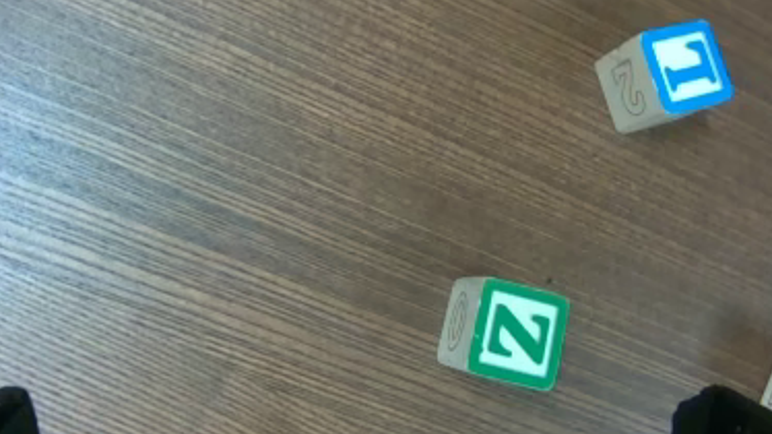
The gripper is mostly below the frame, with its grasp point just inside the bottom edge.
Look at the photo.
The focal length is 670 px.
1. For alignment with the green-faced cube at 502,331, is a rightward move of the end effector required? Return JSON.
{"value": true}
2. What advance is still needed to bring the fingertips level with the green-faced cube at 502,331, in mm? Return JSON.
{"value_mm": 96}
